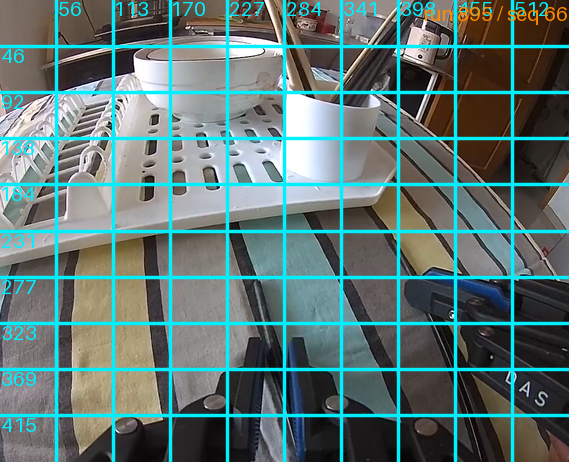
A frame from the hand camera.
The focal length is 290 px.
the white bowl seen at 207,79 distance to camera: 207 millimeters.
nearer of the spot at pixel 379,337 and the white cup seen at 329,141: The spot at pixel 379,337.
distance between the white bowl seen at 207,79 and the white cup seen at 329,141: 113 millimeters.
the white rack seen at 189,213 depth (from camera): 163 millimeters.
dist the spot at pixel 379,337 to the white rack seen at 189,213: 127 millimeters.
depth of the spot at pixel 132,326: 121 millimeters.
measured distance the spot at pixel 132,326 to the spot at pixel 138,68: 219 millimeters.
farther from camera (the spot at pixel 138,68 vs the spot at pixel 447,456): The spot at pixel 138,68.
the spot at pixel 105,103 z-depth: 298 millimeters.
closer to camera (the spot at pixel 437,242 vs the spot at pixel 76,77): The spot at pixel 437,242.
